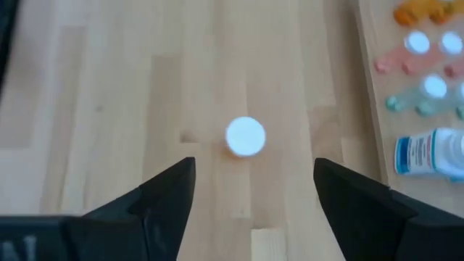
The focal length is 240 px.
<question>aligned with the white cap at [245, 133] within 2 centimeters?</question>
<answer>No</answer>
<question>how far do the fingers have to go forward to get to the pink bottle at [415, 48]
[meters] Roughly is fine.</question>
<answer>0.20 meters.</answer>
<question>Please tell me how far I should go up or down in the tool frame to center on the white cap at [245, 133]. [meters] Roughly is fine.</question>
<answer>You'd move 0.04 meters down.</answer>
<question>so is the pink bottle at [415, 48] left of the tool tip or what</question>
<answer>No</answer>
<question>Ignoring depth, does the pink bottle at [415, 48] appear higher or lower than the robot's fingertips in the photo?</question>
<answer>The pink bottle at [415, 48] is higher in the photo.</answer>
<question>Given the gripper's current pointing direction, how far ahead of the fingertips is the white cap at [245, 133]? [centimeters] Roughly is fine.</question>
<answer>16 centimeters ahead.</answer>
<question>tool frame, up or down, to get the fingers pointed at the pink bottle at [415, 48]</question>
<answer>It's up in the gripper's frame.</answer>
